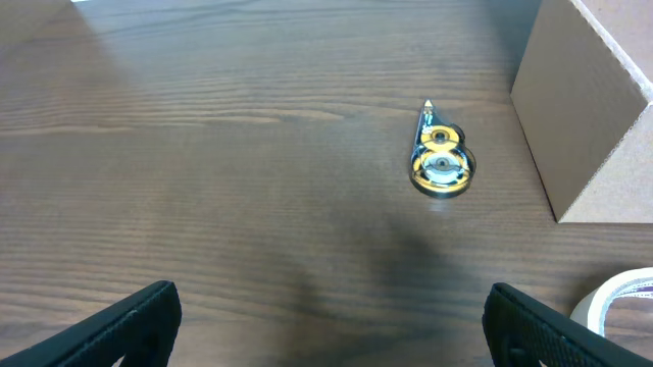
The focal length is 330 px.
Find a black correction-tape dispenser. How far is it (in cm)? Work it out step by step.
Location: (443, 162)
Opposite edges: (413, 145), (472, 156)
Size in the image = √((472 − 413)² + (156 − 145)²) = 60 px
Real size ≈ 4.5 cm
Distance = focal length × real size ÷ size in the image = 330 × 4.5 ÷ 60 = 24.8 cm
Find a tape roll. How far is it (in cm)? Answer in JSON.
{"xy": [629, 284], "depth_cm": 16.8}
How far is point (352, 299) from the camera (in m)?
0.206
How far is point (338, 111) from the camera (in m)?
0.314
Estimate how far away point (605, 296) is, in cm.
16.0
